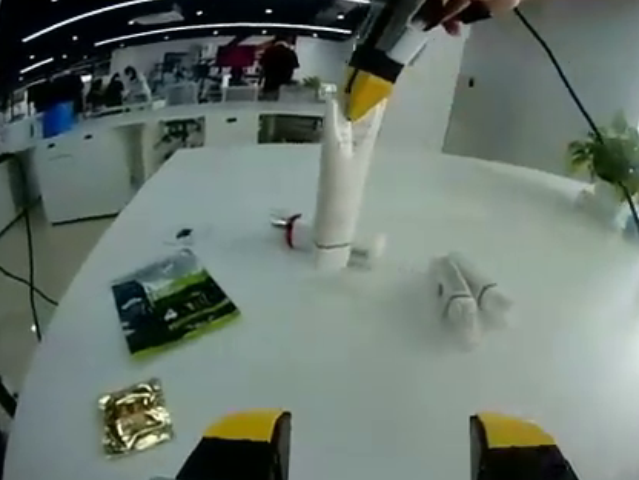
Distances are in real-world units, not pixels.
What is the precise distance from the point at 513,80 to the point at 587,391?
3.282m

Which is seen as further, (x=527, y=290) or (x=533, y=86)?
(x=533, y=86)

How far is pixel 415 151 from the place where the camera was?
3.809 ft

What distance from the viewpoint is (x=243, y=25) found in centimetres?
471.3

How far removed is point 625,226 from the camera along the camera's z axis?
0.678 metres

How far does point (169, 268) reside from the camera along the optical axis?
14.87 inches

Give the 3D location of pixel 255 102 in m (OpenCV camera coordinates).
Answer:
(-0.678, -1.358, 2.998)

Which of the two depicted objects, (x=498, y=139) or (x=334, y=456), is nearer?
(x=334, y=456)

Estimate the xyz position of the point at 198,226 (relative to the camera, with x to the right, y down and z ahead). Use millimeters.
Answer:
(-191, -23, 488)

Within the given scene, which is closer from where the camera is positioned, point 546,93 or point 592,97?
point 592,97

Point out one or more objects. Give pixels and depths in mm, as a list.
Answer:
- green packet (172, 302): 321 mm
- potted plant (624, 157): 652 mm
- gold packet (134, 416): 198 mm
- tall white tube (340, 190): 303 mm
- white table (341, 359): 267 mm

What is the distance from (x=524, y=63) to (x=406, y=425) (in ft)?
11.066

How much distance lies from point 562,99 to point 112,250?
10.144 ft

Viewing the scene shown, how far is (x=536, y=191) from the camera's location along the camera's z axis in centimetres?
88.7

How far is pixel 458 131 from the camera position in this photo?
130.67 inches

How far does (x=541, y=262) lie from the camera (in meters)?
0.448

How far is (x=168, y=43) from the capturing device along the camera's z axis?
14.410ft

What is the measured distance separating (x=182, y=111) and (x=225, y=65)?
8.066 feet
